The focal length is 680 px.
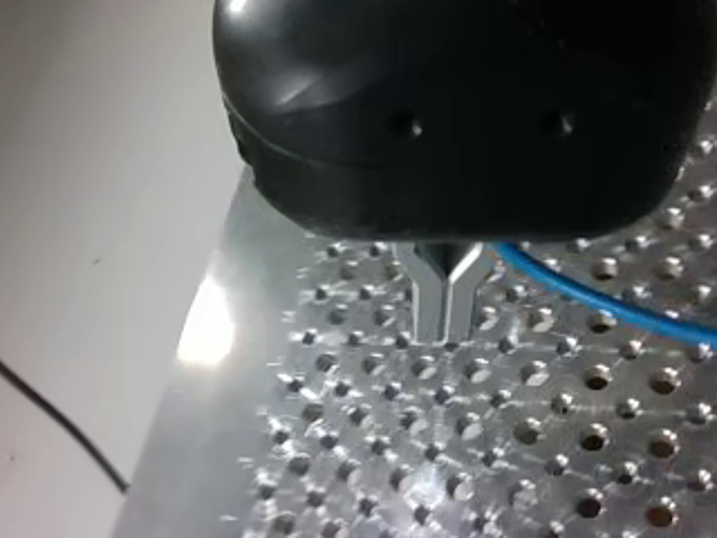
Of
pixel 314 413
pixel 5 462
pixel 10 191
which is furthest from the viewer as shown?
pixel 10 191

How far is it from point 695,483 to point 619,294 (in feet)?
0.212

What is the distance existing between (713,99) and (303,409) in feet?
0.632

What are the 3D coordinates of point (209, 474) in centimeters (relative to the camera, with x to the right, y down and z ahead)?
(-5.6, 7.7, 25.9)

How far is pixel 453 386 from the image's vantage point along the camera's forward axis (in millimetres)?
237

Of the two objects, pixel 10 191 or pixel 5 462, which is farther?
pixel 10 191

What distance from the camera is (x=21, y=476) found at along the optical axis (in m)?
1.090

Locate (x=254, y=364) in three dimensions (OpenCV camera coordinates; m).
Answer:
(-0.042, 0.038, 0.276)

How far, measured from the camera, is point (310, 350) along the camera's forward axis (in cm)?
26.8

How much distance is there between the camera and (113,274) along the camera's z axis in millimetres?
1442

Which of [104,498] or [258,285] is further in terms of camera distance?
[104,498]

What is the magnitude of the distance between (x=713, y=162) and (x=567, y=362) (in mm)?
90

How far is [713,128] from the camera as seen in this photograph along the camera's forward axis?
0.808 feet

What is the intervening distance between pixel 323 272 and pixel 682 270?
0.137 meters

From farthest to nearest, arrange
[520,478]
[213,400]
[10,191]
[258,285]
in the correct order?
[10,191], [258,285], [213,400], [520,478]

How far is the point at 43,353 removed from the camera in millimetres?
1391

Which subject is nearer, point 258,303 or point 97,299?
point 258,303

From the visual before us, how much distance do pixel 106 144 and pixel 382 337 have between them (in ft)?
5.201

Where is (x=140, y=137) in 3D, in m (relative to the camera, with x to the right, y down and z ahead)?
(-0.515, -0.309, 1.648)

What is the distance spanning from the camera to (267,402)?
0.866ft

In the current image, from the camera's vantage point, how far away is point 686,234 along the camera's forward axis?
0.230 metres

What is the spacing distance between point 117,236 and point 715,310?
1.436 m

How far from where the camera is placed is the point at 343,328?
267 millimetres
